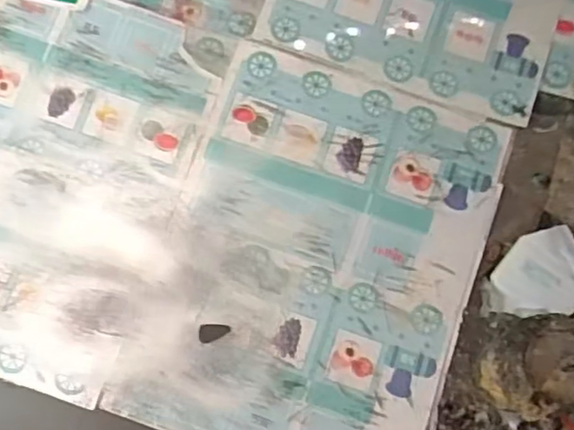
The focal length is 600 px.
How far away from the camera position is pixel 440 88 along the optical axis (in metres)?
0.902

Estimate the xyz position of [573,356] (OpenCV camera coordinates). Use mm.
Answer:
(296, 155, 656)

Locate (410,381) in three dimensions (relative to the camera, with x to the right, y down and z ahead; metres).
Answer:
(0.152, 0.214, 0.752)

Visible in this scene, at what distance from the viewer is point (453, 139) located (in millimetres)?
875

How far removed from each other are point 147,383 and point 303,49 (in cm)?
50.5

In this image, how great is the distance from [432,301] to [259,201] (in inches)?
10.21

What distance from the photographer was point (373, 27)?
3.037ft

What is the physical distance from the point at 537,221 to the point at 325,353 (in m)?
0.323

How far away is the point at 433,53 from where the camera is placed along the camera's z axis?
91.4cm

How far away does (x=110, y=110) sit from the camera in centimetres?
82.6

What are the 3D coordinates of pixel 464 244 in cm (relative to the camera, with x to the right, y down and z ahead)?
(22.7, 4.8, 83.1)

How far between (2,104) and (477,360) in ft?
2.304

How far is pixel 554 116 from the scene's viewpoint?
91.7cm

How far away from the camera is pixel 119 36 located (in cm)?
86.1

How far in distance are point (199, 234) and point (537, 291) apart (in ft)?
1.416

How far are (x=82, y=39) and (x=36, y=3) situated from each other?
0.262ft

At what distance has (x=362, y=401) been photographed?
0.731 meters

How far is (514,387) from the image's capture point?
0.677 meters
